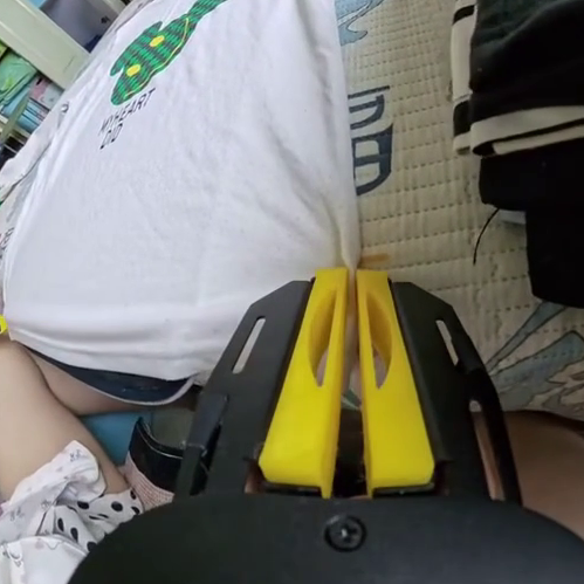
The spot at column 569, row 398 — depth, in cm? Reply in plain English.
In camera coordinates, the spot at column 569, row 398 has a depth of 20.4 cm.
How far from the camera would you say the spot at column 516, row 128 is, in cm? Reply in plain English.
The spot at column 516, row 128 sits 12.1 cm from the camera.
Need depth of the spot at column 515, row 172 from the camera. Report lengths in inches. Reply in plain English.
The spot at column 515, row 172 is at a depth of 5.7 in.
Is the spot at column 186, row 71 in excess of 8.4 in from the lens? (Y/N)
Y
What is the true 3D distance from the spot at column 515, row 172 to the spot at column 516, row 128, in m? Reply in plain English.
The estimated distance from the spot at column 516, row 128 to the spot at column 515, row 172 is 0.031 m.
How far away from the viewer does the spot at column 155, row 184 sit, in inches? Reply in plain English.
Measured from the camera, the spot at column 155, row 184 is 15.3 in away.
